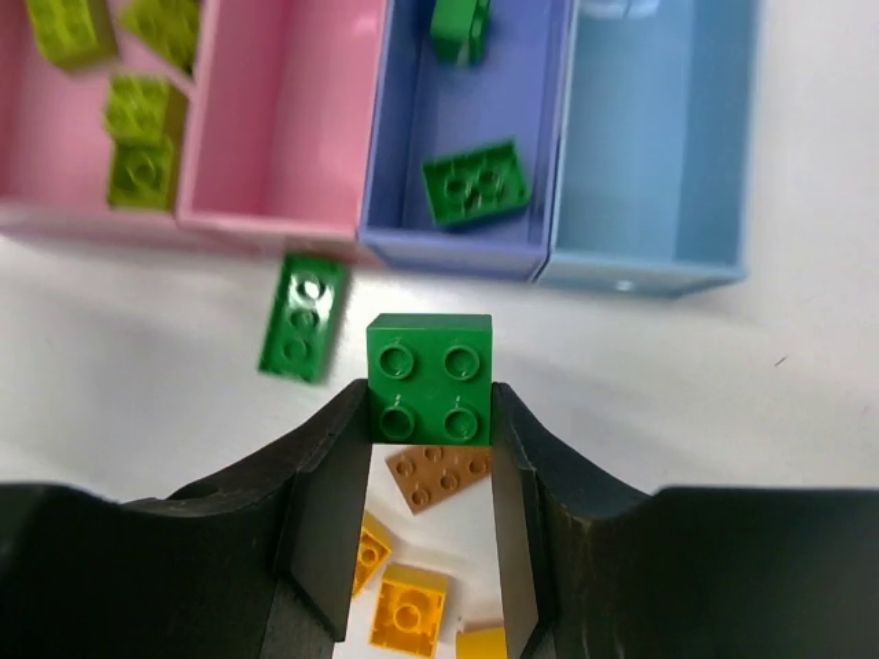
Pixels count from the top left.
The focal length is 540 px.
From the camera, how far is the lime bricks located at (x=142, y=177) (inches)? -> roughly 10.5 inches
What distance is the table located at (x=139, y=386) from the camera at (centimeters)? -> roughly 28.3 centimeters
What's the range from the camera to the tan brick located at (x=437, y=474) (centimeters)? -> roughly 26.3 centimeters
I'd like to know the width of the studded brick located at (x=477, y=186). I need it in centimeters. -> roughly 3.2 centimeters
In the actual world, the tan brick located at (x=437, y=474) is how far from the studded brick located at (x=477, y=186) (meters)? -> roughly 0.140 meters
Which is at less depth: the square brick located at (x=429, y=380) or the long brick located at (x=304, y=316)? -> the square brick
